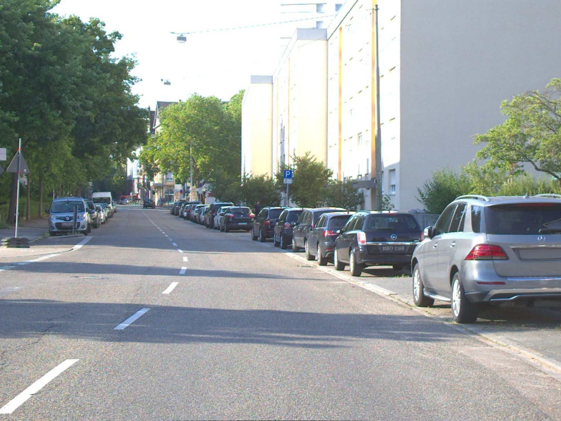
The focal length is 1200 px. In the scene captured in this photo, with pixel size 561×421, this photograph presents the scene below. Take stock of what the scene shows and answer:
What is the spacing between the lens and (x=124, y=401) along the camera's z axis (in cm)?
927

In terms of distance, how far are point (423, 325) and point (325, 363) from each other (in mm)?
4547

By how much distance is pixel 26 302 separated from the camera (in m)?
18.2

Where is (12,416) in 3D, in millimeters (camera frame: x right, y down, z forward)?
(-1913, 1462, 8565)

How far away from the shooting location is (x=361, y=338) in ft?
48.0

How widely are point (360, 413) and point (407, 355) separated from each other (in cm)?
394

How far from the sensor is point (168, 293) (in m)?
20.5

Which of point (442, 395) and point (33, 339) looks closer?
point (442, 395)

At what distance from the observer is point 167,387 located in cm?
1003

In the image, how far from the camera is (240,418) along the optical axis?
8584 millimetres

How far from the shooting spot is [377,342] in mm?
14194

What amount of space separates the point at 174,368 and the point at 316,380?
137 cm

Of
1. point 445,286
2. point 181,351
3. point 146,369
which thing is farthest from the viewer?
point 445,286

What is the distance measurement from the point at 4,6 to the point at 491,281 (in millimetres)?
31000

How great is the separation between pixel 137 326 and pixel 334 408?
629cm

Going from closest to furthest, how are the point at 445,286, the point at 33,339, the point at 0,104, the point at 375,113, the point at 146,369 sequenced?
the point at 146,369 < the point at 33,339 < the point at 445,286 < the point at 0,104 < the point at 375,113

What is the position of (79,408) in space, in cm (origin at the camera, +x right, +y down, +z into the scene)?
(-149, 145, 888)

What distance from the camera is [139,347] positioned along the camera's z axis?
1283cm

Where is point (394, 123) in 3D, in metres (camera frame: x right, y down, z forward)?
(6.47, -4.92, 68.40)

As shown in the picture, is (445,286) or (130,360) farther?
(445,286)

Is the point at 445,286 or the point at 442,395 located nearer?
the point at 442,395

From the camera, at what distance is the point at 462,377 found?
445 inches

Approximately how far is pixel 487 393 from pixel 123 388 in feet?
10.1
